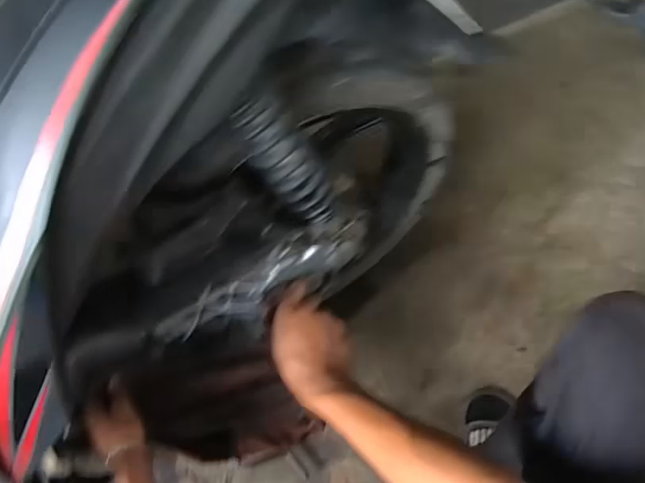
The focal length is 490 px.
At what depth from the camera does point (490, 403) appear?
0.704 m

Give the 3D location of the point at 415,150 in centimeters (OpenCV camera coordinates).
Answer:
(13.3, -13.3, 69.3)

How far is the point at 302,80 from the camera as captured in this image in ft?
1.434

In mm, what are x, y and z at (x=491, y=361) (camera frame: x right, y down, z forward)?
(290, 214, 805)

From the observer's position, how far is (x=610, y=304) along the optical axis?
0.362m

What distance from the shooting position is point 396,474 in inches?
14.89

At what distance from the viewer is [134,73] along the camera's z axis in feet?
0.718

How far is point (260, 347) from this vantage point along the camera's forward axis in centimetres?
60.2

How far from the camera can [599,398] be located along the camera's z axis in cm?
33.5

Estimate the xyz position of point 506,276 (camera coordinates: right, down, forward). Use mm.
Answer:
(337, 66, 857)

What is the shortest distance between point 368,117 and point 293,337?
0.315 m

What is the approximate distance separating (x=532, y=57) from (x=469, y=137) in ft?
0.953

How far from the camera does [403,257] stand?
3.007 feet

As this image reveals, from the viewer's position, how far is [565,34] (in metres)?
1.063
